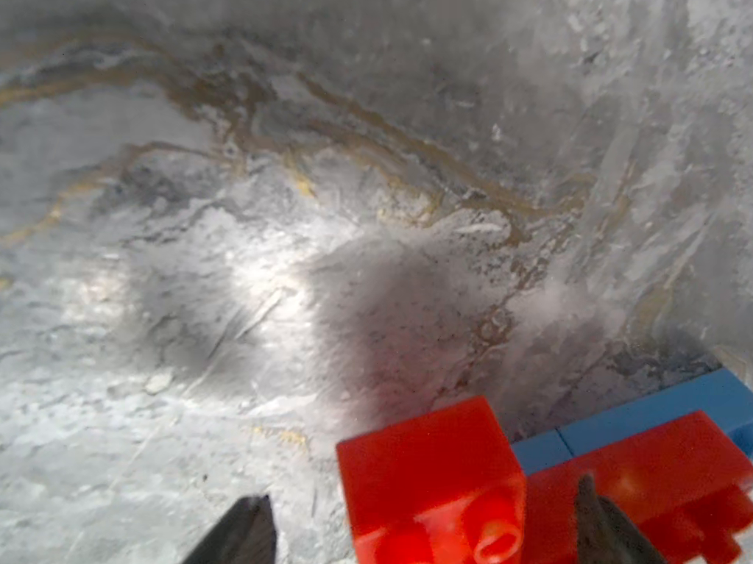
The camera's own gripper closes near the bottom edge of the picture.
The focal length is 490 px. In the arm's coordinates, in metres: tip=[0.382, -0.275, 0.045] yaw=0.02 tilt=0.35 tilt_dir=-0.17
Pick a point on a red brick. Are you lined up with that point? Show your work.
Red brick: at (433, 519)
Where the gripper would land: (426, 527)
Error right in the picture ≈ 0.001 m
Error up in the picture ≈ 0.002 m
Picture right, in the arm's axes = (cos(yaw), sin(yaw)) = (cos(0.02), sin(0.02)) = (1.000, 0.020)
Picture up, in the arm's axes = (-sin(yaw), cos(yaw)) = (-0.020, 1.000)
Move = error right × picture right + error up × picture up = 0.001 × (1.000, 0.020) + 0.002 × (-0.020, 1.000) = (0.001, 0.002) m
Target = tip + move = (0.382, -0.275) + (0.001, 0.002) = (0.383, -0.273) m
Length of the move = √(0.001² + 0.002²) = 0.002 m
Lined up (within 0.02 m)? 0.002 < 0.02, so yes
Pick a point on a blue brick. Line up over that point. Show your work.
Blue brick: at (686, 399)
Where the gripper would land: (426, 527)
Error right in the picture ≈ 0.091 m
Error up in the picture ≈ -0.022 m, ignoring height (the point only appears above the landing spot because of the viewpoint)
Picture right, in the arm's axes = (cos(yaw), sin(yaw)) = (cos(0.02), sin(0.02)) = (1.000, 0.020)
Picture up, in the arm's axes = (-sin(yaw), cos(yaw)) = (-0.020, 1.000)
Move = error right × picture right + error up × picture up = 0.091 × (1.000, 0.020) + (-0.022) × (-0.020, 1.000) = (0.091, -0.020) m
Target = tip + move = (0.382, -0.275) + (0.091, -0.020) = (0.473, -0.295) m
Length of the move = √(0.091² + (-0.020)²) = 0.093 m
Lined up already (within 0.02 m)? 0.093 ≥ 0.02, so no
